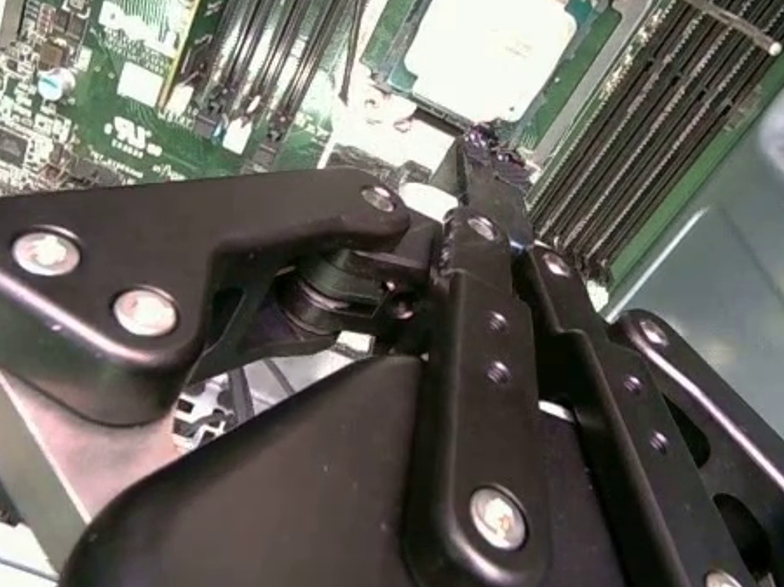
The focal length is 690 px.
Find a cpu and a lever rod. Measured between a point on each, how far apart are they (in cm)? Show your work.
Cpu: at (497, 35), depth ≈ 20.8 cm
Lever rod: at (708, 2), depth ≈ 20.4 cm
Offset across the image ≈ 6.3 cm
Depth offset = 20.8 − 20.4 = 0.4 cm
Straight-line distance = √(offset across the image² + depth offset²) = √(6.3² + 0.4²) = 6.3 cm
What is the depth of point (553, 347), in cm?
10.7
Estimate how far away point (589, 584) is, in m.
0.070
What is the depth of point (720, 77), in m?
0.216
